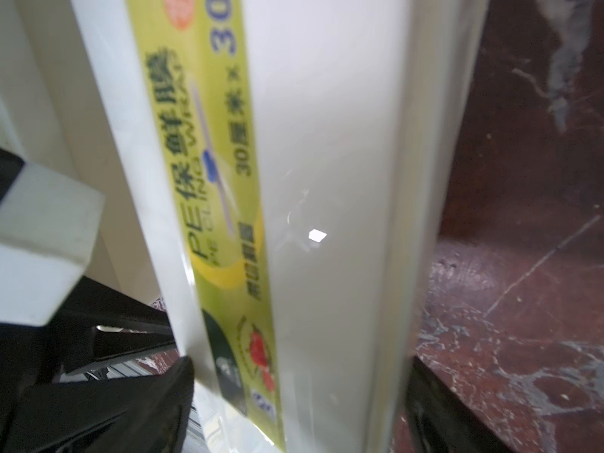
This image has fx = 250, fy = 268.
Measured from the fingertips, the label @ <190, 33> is 9.8 centimetres away.
